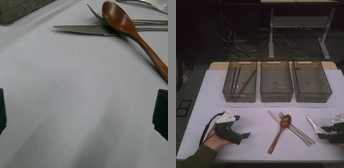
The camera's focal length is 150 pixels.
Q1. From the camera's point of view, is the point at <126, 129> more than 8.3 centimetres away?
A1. yes

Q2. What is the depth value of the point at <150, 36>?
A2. Maybe 24.8 centimetres.

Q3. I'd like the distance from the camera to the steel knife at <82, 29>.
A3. It's about 21.2 centimetres away.

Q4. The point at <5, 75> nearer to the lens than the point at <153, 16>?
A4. yes

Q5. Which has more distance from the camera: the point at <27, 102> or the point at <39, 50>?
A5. It's the point at <39, 50>.

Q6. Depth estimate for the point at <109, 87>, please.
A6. 16.7 centimetres or so.

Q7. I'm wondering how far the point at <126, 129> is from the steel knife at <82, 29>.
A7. Just about 14.2 centimetres.

